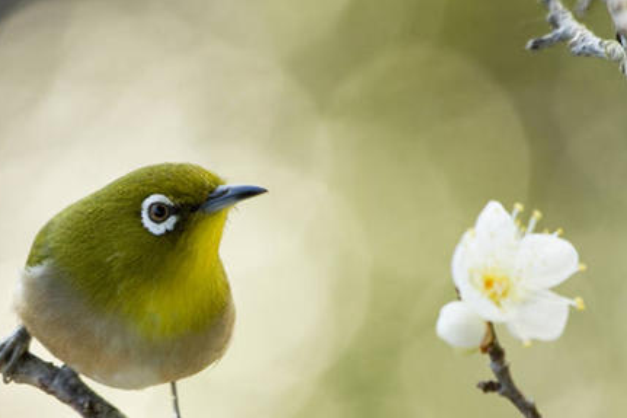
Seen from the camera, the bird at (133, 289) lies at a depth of 0.390 m.
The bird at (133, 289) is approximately 0.045 m in width.
